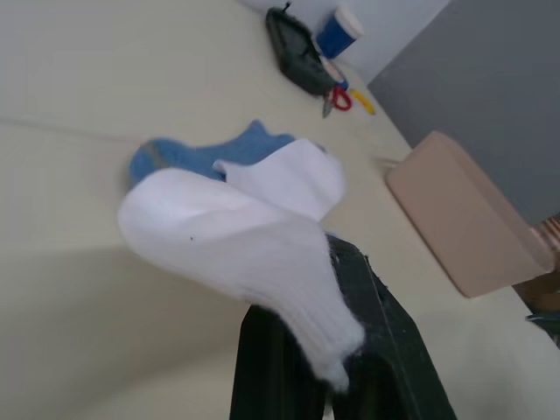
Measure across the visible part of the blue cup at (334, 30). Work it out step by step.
Actual span ~ 6.1 cm
Endpoints: (327, 22), (348, 46)
Apparent span = sqrt((348 - 327)**2 + (46 - 22)**2) = 32 px
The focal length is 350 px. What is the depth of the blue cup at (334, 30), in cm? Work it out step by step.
Distance from the camera = focal length * actual span / apparent span = 350 * 6.1 / 32 = 66.7 cm
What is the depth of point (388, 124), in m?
0.719
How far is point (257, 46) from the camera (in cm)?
49.0
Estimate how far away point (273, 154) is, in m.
0.324
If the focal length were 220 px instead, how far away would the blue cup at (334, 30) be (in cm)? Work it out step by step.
Distance from the camera = focal length * actual span / apparent span = 220 * 6.1 / 32 = 41.9 cm
